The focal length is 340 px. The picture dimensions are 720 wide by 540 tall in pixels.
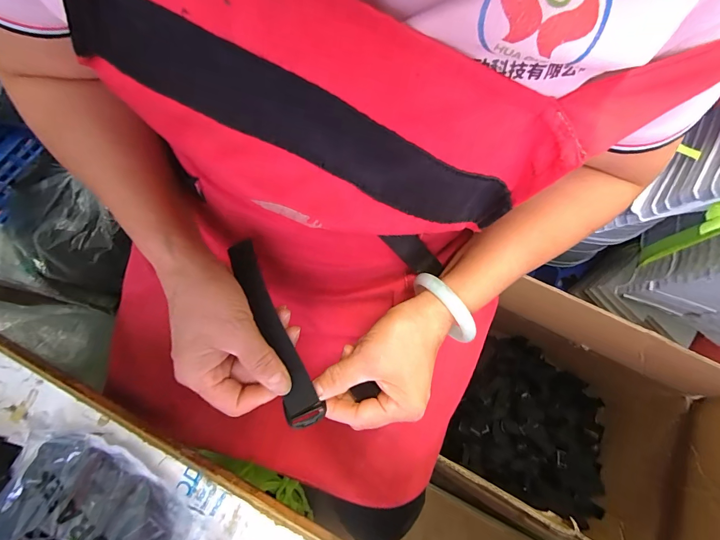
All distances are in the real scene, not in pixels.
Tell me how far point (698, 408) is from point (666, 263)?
0.932 ft

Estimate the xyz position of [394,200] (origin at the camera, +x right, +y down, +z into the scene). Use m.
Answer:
(0.023, -0.046, 0.222)

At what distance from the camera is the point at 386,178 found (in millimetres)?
212

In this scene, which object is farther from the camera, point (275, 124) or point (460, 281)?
point (460, 281)

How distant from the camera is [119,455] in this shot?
27.3 centimetres

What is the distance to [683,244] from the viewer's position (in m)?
0.666

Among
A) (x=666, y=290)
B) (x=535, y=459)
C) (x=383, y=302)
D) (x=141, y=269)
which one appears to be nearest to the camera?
(x=383, y=302)

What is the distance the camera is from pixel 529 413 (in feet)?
2.652

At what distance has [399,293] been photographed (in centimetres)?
33.6

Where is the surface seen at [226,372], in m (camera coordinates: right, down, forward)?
(-0.099, 0.076, 0.251)

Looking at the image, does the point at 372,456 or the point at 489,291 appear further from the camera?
the point at 372,456

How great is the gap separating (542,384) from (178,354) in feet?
2.901

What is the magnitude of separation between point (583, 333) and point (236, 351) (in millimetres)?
737

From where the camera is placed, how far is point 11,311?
535 millimetres

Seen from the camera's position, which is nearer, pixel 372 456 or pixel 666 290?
pixel 372 456

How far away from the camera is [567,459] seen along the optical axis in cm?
79.3

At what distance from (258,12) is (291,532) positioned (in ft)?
1.149

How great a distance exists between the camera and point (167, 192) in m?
0.281

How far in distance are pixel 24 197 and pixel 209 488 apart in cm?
80.0

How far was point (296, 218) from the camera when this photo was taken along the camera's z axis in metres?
0.225

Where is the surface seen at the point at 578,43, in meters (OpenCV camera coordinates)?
(0.088, -0.092, 0.137)

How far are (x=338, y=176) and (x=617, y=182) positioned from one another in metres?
0.226

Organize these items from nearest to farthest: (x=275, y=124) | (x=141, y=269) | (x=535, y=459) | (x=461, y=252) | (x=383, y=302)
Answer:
1. (x=275, y=124)
2. (x=461, y=252)
3. (x=383, y=302)
4. (x=141, y=269)
5. (x=535, y=459)
